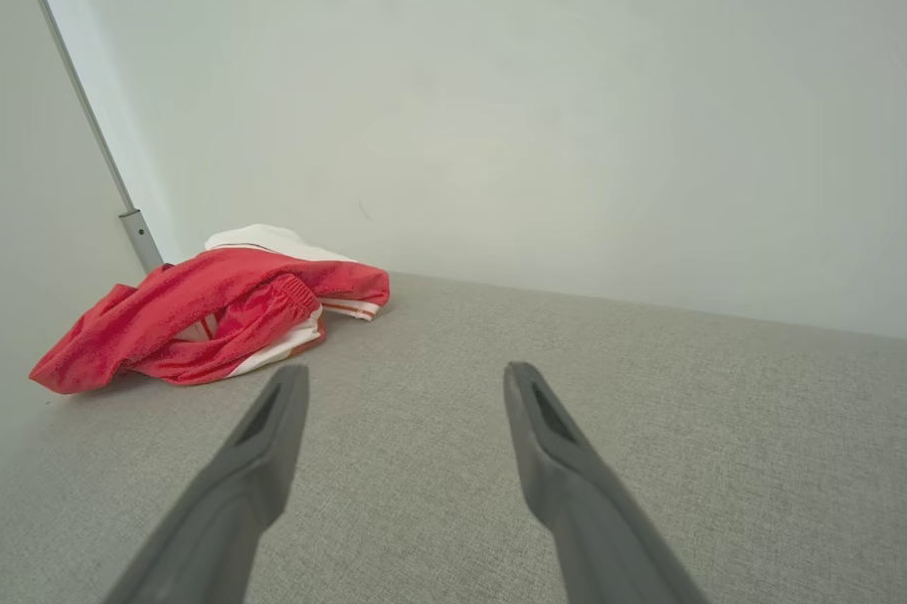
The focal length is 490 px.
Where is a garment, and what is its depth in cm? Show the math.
Pixel: (224, 313)
Edges: (30, 374), (352, 260)
Span in pixels = sqrt((352 - 30)^2 + (374 - 260)^2) = 342 px
Real span ≈ 27.9 cm
Depth = focal length * real span / span in pixels = 490 * 27.9 / 342 = 40.0 cm
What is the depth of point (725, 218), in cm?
46.9
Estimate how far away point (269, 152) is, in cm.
79.8
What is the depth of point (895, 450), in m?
0.229
